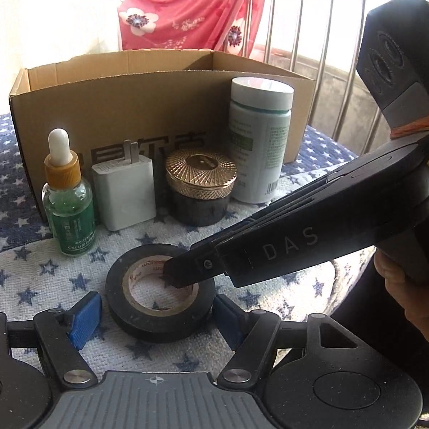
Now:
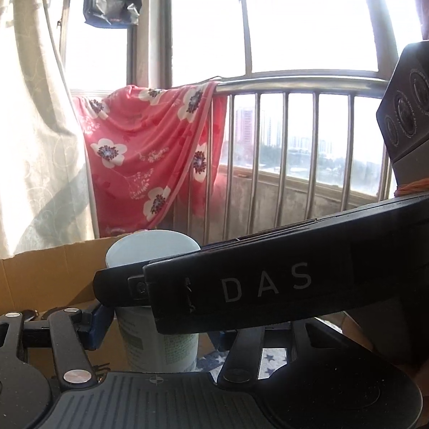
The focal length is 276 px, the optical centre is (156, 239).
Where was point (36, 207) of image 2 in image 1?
hidden
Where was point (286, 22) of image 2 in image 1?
out of view
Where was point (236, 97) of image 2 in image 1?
out of view
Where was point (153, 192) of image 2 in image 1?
hidden
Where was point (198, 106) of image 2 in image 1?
out of view
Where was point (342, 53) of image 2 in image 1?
out of view
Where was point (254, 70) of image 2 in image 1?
out of view
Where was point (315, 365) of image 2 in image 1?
on the gripper
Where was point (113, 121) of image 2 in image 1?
out of view
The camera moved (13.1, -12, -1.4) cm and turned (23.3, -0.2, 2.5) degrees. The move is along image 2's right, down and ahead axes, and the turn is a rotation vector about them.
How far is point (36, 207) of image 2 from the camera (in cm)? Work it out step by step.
Match in image 1: hidden, so can't triangulate
Depth ~ 102.0 cm
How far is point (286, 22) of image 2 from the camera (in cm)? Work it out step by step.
Match in image 1: out of view, so can't triangulate
Depth ~ 78.9 cm
